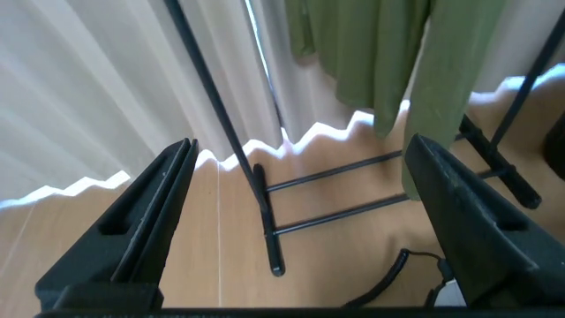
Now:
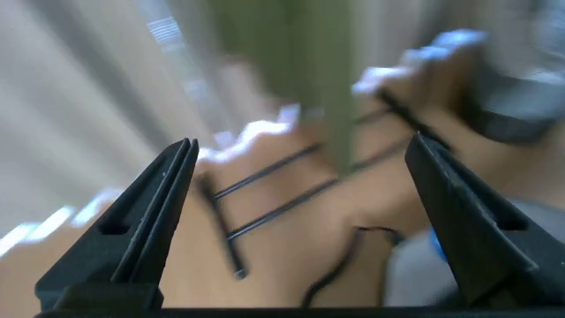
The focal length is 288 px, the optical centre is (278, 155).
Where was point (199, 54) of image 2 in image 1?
[282, 50]
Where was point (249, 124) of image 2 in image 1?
[313, 126]
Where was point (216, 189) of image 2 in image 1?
[270, 182]
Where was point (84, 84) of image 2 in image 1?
[173, 64]
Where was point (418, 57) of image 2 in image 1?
[508, 85]
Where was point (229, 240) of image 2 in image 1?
[274, 235]
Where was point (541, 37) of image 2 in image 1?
out of view
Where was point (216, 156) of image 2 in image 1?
[274, 150]
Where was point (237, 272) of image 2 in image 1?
[276, 269]
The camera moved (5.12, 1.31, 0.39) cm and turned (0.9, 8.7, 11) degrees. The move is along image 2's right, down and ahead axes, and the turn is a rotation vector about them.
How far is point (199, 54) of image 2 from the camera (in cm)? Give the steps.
In image 1: (282, 50)
Lens distortion: small
Without the rotation = (282, 50) rotated by (-0.9, -8.7, -11) degrees = (218, 59)
Shift in x = 218 - 199 = 19 px
Pixels from centre = 218 - 278 = -60 px
Depth = (focal length * move right - pixels from centre * move ahead) / shift = (288 * 5.12 - (-60) * 0.39) / 19 = (1474.56 - (-23.4)) / 19 = 1497.96 / 19 = 78.8 cm
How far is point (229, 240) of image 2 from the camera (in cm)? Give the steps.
In image 1: (274, 235)
Lens distortion: small
Without the rotation = (274, 235) rotated by (-0.9, -8.7, -11) degrees = (246, 244)
Shift in x = 246 - 229 = 17 px
Pixels from centre = 246 - 278 = -32 px
Depth = (focal length * move right - pixels from centre * move ahead) / shift = (288 * 5.12 - (-32) * 0.39) / 17 = (1474.56 - (-12.48)) / 17 = 1487.04 / 17 = 87.5 cm
